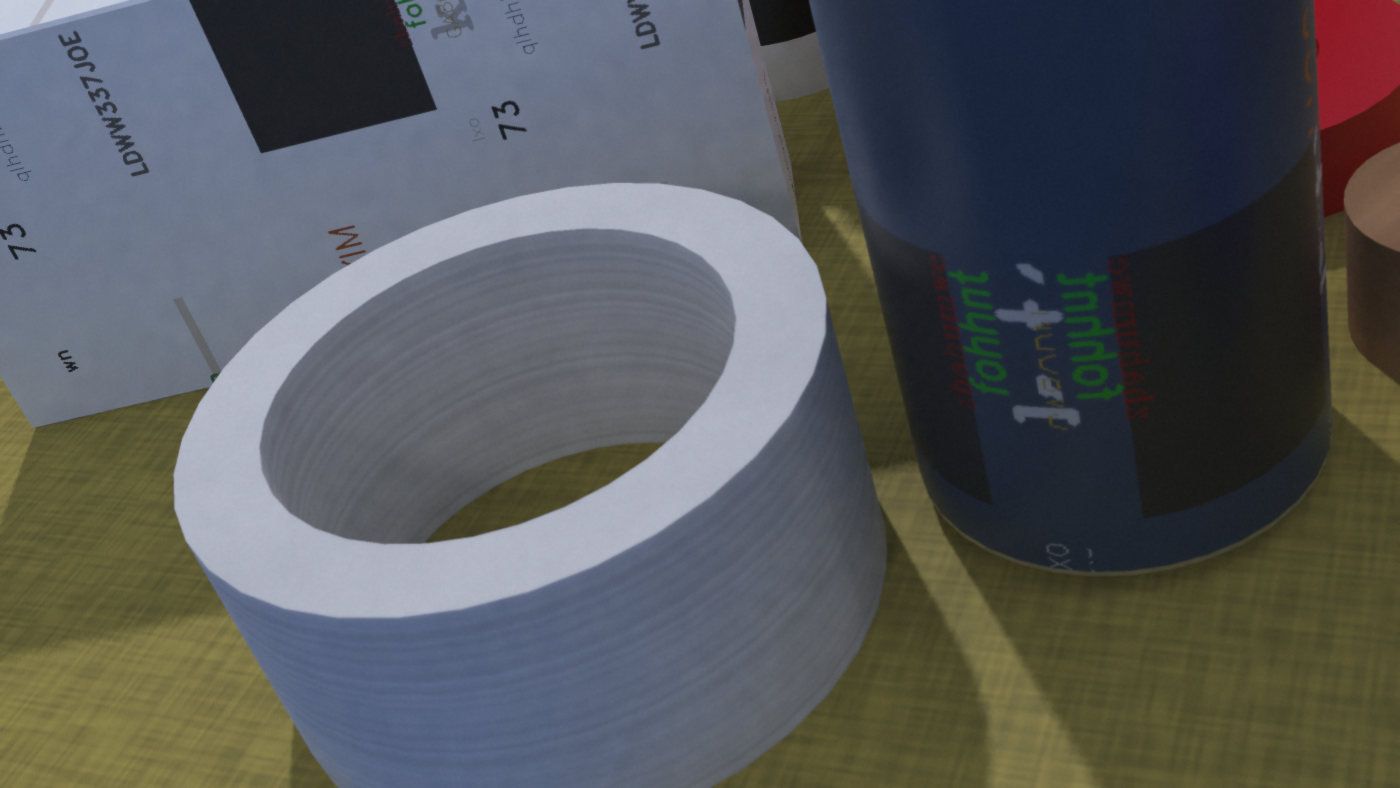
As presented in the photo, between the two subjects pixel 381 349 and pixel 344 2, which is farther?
pixel 344 2

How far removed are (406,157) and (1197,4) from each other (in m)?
0.179

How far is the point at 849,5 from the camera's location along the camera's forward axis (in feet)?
0.713

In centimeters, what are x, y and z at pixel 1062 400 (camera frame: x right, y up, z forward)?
(5.0, -0.1, 23.9)

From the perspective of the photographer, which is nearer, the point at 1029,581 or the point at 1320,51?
the point at 1029,581

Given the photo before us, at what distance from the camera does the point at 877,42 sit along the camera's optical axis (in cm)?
21.7

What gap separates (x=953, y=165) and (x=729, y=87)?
0.119 meters

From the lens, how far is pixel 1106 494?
24.8 cm

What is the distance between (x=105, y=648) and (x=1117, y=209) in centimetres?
19.9

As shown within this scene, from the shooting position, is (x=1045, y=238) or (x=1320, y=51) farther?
(x=1320, y=51)

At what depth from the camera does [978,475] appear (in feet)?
0.848

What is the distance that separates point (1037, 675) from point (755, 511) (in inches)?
2.05

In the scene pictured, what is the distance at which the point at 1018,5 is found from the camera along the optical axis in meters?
0.203

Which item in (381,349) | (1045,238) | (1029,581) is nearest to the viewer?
(1045,238)

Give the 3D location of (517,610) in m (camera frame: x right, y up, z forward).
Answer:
(-0.024, -0.028, 0.224)

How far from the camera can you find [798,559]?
9.67 inches

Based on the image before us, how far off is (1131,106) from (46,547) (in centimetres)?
23.5

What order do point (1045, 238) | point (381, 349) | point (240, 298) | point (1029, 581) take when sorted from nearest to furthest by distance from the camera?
point (1045, 238)
point (1029, 581)
point (381, 349)
point (240, 298)

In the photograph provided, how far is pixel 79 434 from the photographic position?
37.3 cm

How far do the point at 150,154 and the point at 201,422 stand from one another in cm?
8.8

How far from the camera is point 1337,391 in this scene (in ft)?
0.930

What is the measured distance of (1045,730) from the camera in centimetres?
24.4

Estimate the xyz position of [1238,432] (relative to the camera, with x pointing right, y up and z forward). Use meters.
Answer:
(0.076, -0.005, 0.244)
